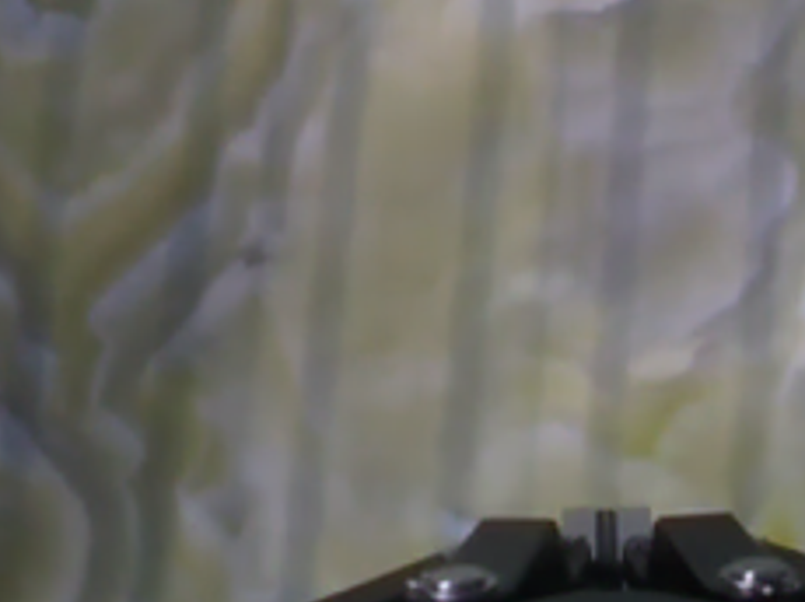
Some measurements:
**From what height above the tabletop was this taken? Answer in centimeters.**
44.2 centimeters.

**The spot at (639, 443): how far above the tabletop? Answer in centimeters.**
0.0 centimeters.

